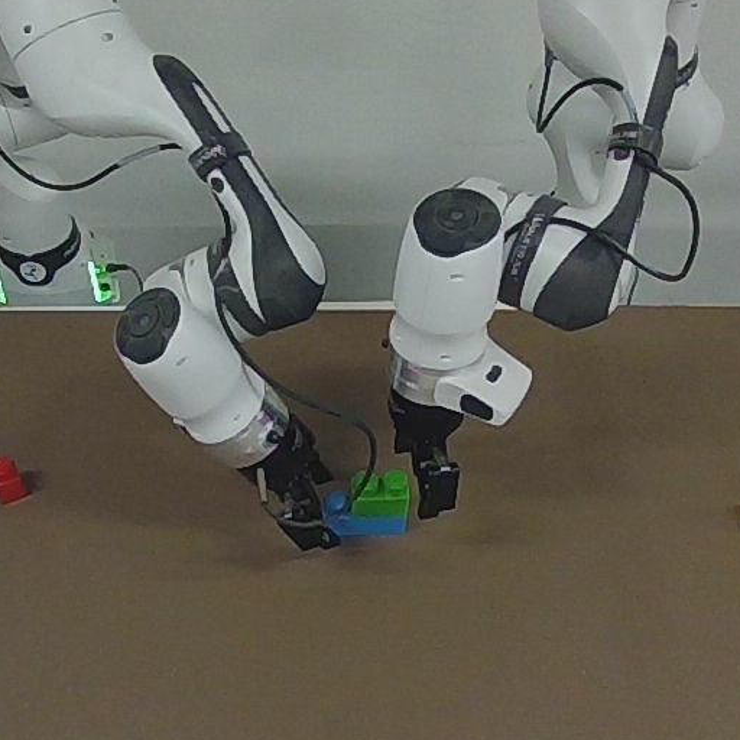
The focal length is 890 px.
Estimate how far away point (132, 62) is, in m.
0.759
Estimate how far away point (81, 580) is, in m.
0.991
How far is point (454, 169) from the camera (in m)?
1.816
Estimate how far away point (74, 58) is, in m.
0.748
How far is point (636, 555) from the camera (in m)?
1.017
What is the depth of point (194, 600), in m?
0.978
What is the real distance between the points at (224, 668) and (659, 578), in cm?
49.4
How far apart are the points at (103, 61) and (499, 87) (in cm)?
112.1
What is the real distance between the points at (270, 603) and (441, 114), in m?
1.147
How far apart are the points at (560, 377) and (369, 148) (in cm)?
81.8
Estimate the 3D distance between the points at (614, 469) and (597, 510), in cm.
6.9
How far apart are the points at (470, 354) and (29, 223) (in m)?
0.736
